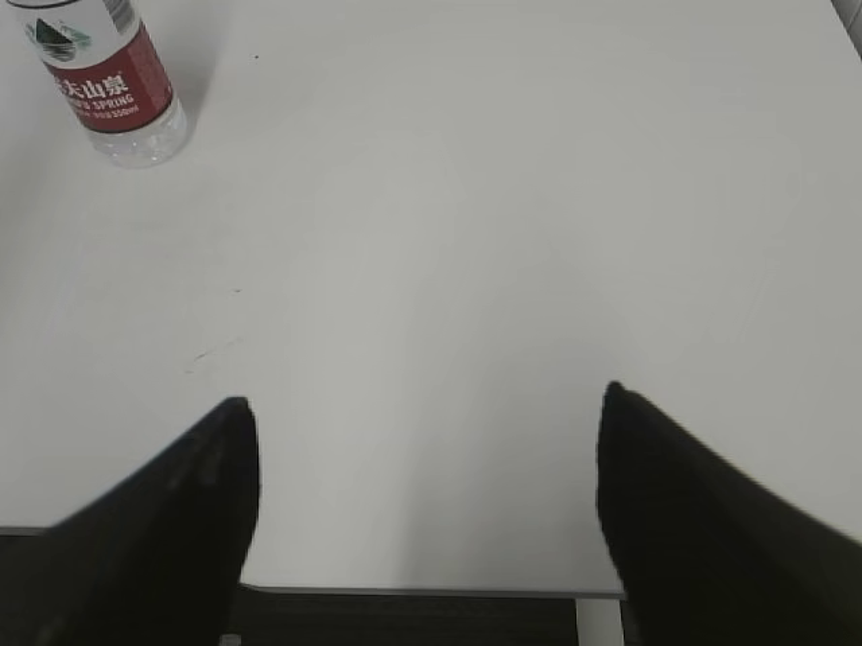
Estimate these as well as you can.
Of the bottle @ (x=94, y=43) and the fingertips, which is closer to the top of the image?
the bottle @ (x=94, y=43)
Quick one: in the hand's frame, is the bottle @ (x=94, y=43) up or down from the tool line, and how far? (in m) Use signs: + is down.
-0.049
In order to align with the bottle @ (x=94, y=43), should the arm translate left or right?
left
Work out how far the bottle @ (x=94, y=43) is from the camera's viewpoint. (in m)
0.375
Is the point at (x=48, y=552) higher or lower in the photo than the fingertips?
lower
